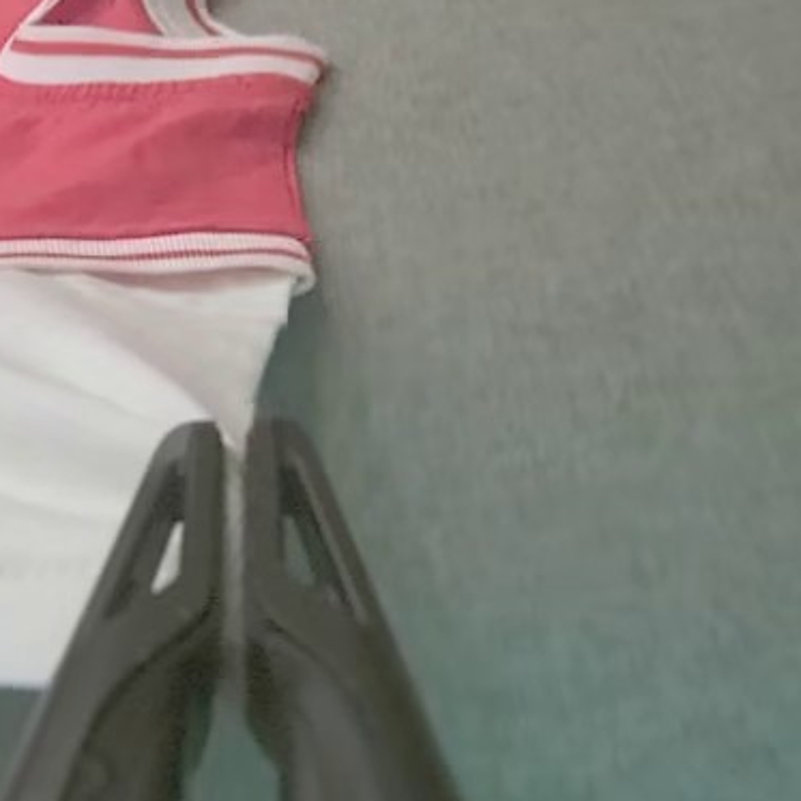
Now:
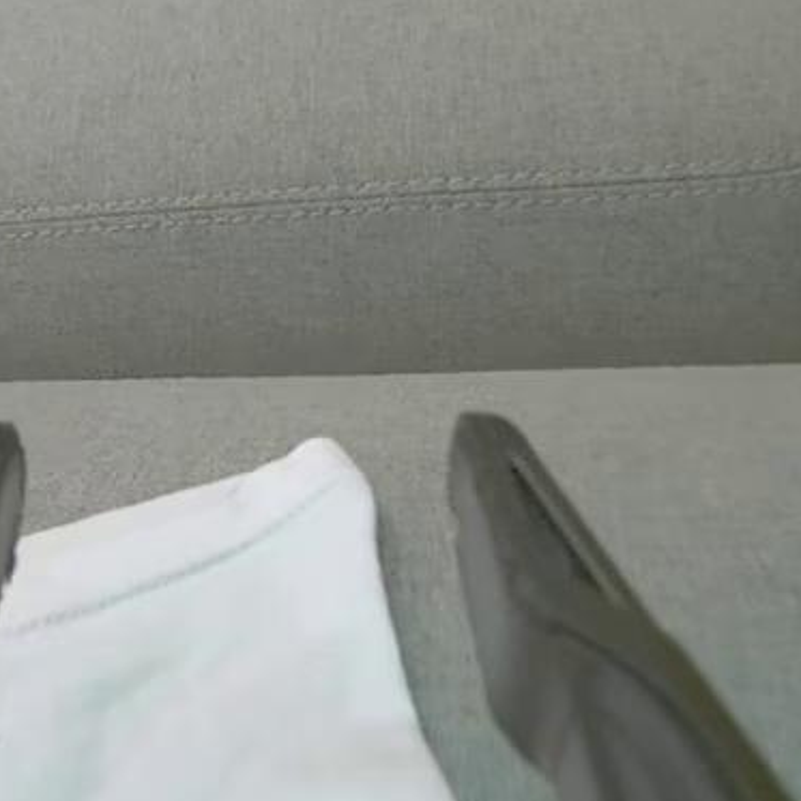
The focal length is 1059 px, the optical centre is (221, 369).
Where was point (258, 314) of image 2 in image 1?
out of view
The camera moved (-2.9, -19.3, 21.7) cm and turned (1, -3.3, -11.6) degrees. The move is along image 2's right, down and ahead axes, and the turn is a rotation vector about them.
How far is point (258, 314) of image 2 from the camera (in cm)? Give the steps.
Same point in image 1: out of view, so can't triangulate
Estimated depth ≈ 36.3 cm
